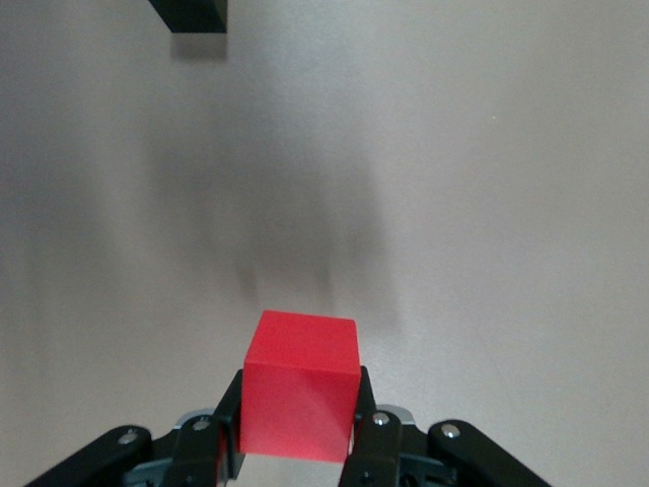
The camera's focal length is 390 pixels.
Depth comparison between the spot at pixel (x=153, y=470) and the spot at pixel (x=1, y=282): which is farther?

The spot at pixel (x=1, y=282).

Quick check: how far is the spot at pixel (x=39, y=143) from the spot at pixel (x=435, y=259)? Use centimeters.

24.8 centimetres.

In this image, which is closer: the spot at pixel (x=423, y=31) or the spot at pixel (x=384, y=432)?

The spot at pixel (x=384, y=432).

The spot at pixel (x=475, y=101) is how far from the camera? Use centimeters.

23.1 centimetres.

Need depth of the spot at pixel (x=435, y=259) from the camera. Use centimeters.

22.9 centimetres.

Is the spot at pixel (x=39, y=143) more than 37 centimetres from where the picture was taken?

No.

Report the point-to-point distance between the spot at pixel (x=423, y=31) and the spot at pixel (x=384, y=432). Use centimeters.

22.2 centimetres.

